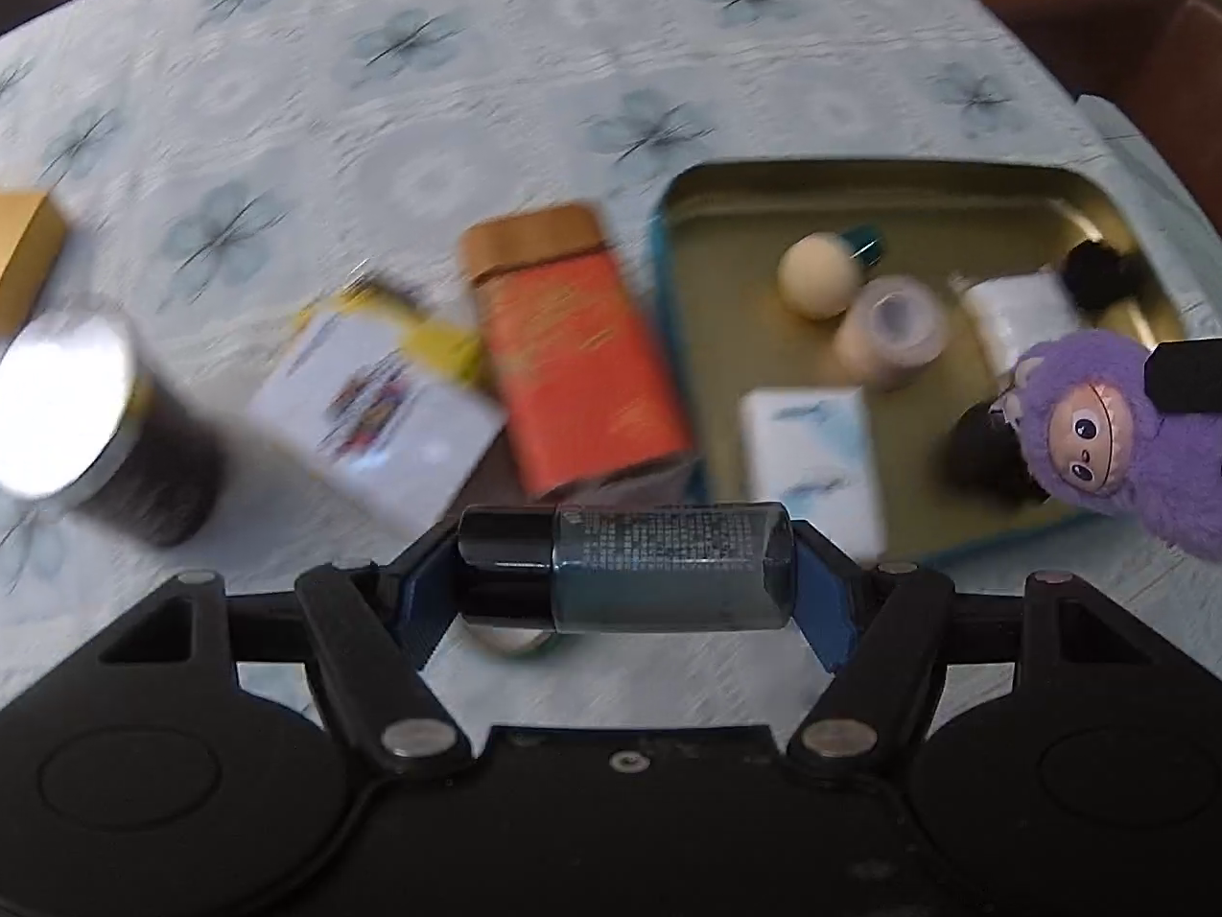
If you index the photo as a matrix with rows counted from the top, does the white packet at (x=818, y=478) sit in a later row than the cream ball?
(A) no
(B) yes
B
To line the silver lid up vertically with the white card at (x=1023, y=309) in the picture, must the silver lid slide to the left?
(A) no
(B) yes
A
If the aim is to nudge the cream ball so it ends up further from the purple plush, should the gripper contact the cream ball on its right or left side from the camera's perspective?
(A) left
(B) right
B
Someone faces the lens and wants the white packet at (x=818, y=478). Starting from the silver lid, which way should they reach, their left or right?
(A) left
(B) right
A
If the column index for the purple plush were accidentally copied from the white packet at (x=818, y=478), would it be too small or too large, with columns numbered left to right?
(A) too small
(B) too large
A
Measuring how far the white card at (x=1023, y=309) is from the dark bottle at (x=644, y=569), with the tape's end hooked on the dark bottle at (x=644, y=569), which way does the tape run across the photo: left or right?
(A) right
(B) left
A
